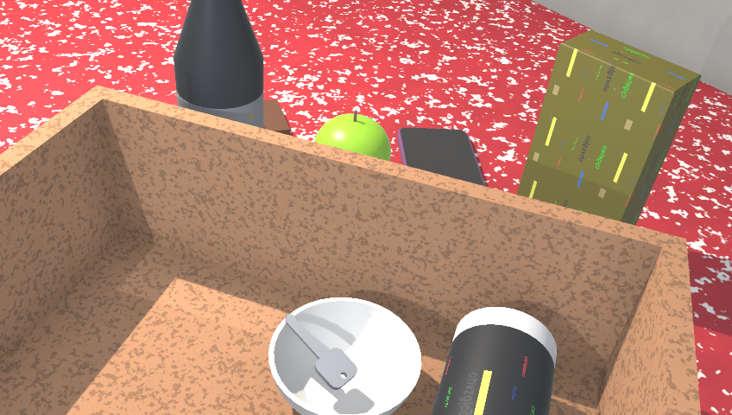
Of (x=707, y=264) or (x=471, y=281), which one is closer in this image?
(x=471, y=281)

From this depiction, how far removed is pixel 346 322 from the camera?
1.451 ft

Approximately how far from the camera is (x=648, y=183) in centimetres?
47.9

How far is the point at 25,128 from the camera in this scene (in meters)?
0.622

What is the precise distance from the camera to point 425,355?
1.484ft

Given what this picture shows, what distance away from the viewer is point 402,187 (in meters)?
0.410

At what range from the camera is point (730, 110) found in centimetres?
77.8

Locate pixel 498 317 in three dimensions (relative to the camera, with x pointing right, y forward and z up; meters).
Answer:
(0.078, 0.401, -0.065)

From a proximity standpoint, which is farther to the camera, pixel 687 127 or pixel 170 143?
pixel 687 127

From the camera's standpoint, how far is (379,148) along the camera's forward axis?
55.8 centimetres

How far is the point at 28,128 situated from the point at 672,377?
1.854 ft

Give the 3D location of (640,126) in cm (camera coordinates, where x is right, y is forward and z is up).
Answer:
(17.6, 43.7, 5.2)

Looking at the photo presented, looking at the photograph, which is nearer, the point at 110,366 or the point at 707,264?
the point at 110,366

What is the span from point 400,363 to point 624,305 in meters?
0.140

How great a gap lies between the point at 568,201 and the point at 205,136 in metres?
0.262

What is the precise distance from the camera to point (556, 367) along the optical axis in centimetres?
45.5

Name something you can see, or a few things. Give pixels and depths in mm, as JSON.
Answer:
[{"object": "bowl", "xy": [363, 342], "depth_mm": 441}]

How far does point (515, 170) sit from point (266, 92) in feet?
0.881
